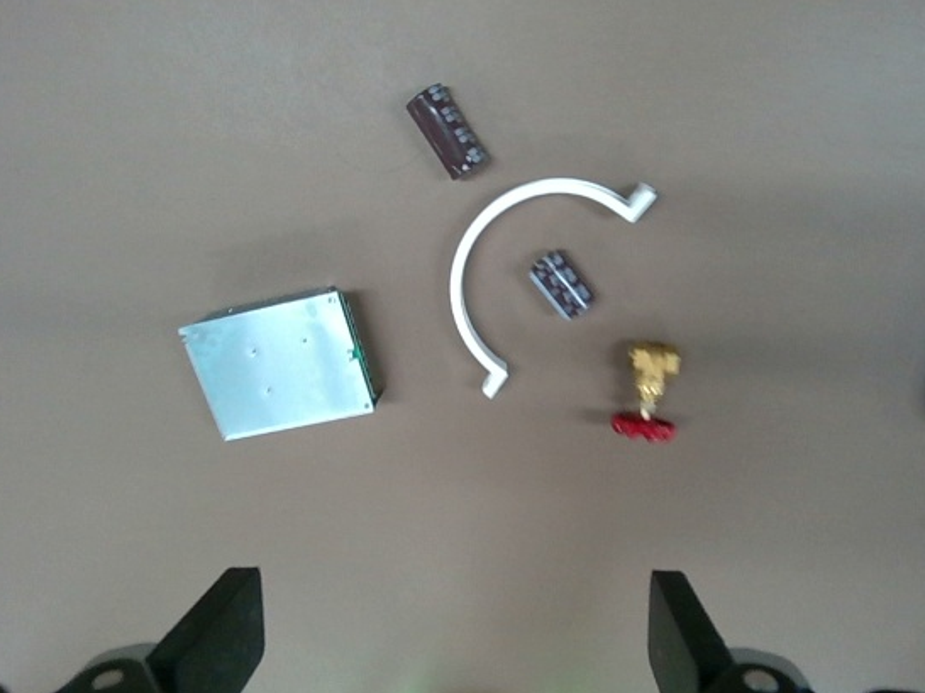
What is the forward (approach-axis) distance from the jaw tips to the white arc bracket at (632,207)? Roughly is fine. Reply in plain English.
Still 320 millimetres.
Am I to the right of the white arc bracket at (632,207), meaning I should slide left?
No
I need the distance from the fingertips to the dark brown electrolytic capacitor at (432,109). Roughly is fine. Reply in plain English.
Close to 370 millimetres.
wrist camera vertical offset from the tool axis to the white arc bracket at (632,207)
Roughly is fine. Reply in plain English.
Should be 143 millimetres up.
